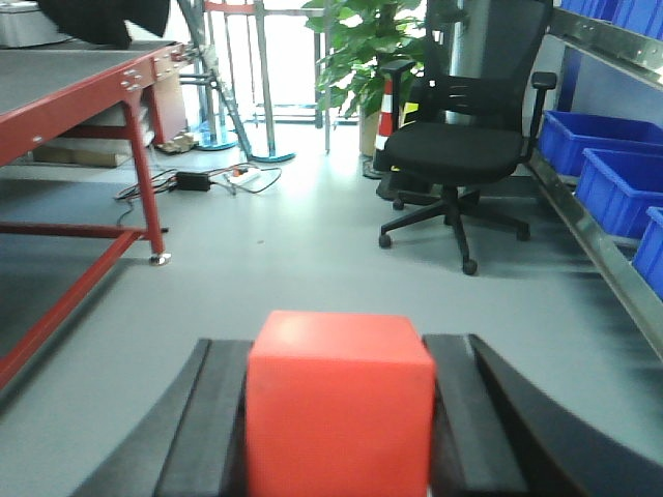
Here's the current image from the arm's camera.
distance camera point [317, 404]
Round it.
=> 9 centimeters
When you look at this picture and think about how far things are from the camera, which would you say is nearer, point [184, 205] or point [595, 473]?
=> point [595, 473]
What's nearer the camera in this picture, the magnetic block at [340, 405] or point [230, 247]?
=> the magnetic block at [340, 405]
How far away from the viewer does point [437, 364] sit? Round it.
=> 9 centimeters
What depth does the camera see point [118, 351] at? Round it.
=> 158 centimeters
